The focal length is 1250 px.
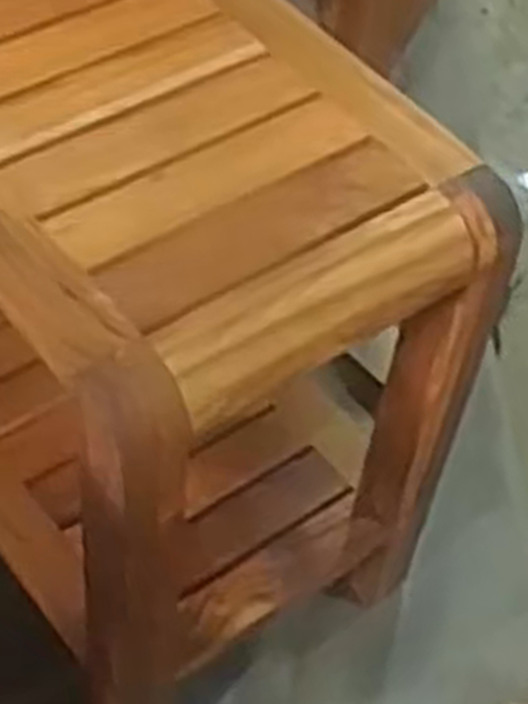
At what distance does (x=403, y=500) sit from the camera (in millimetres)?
982

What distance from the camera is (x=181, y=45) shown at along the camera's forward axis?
2.796ft

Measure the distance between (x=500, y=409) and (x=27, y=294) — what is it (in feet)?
2.212

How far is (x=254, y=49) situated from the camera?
2.807 feet

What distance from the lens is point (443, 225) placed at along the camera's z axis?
2.500 ft

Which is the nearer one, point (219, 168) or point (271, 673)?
point (219, 168)

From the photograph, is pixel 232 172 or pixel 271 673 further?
pixel 271 673

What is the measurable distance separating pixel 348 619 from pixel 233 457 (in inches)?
6.77

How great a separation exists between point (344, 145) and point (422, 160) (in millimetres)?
50

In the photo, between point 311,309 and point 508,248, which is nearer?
point 311,309

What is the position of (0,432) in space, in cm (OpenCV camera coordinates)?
(-23.4, 7.1, 110.2)

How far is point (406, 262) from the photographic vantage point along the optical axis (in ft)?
2.423

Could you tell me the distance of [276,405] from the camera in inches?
43.32

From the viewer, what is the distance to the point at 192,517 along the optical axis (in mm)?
1004

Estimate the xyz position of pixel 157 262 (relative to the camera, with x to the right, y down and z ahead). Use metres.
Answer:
(-0.062, -0.052, 0.734)

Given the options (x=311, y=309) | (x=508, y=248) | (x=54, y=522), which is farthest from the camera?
(x=54, y=522)

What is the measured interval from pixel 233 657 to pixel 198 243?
0.447 m

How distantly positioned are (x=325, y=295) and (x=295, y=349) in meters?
0.037

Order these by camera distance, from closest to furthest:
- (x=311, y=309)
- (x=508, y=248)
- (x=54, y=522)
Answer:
(x=311, y=309), (x=508, y=248), (x=54, y=522)

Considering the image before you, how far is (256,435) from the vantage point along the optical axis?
107.3 cm

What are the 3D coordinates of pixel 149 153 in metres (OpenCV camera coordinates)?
(-0.071, -0.122, 0.777)

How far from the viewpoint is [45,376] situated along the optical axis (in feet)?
3.653

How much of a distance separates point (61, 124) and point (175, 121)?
7.2 centimetres
